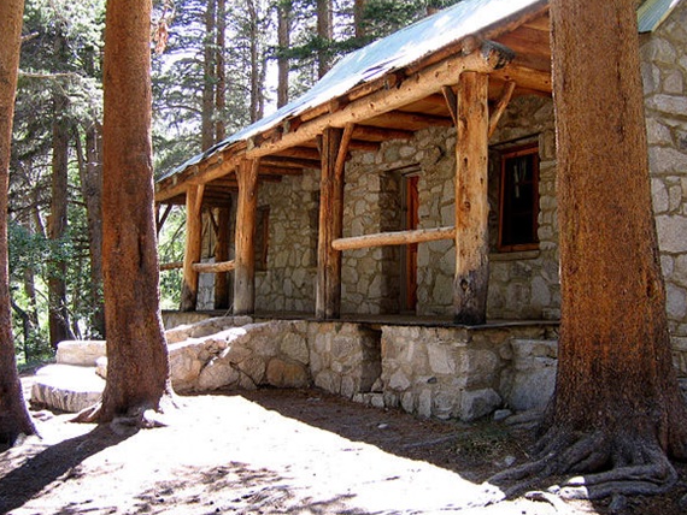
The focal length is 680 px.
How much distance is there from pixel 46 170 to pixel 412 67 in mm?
16928

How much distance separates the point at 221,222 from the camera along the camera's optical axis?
49.1ft

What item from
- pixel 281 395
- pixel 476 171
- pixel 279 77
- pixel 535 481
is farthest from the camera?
pixel 279 77

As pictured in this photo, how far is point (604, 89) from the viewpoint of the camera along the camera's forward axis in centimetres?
453

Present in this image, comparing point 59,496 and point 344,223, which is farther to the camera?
point 344,223

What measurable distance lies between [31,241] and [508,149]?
401 inches

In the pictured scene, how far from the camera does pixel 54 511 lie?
4.29 m

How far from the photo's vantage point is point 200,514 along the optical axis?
4.13 metres

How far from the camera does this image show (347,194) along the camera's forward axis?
11.3m

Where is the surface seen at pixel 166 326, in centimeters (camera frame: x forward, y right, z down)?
(1283, -335, 131)

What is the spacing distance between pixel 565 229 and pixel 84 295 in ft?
46.4

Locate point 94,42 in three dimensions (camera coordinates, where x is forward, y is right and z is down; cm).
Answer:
(1503, -554, -479)

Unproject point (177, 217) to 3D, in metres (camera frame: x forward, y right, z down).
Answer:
(25.51, -6.25, -1.52)

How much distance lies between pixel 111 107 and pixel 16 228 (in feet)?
30.1

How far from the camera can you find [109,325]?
6.73 m

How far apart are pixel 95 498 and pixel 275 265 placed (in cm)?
889

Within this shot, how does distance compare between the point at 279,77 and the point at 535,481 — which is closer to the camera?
the point at 535,481

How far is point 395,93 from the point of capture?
7193 mm

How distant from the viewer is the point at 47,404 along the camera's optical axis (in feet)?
25.9

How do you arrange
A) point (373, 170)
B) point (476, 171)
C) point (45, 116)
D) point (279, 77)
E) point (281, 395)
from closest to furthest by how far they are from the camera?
point (476, 171)
point (281, 395)
point (373, 170)
point (45, 116)
point (279, 77)

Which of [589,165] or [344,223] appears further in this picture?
[344,223]

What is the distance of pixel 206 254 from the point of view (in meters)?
16.2

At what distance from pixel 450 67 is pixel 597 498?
4.20m
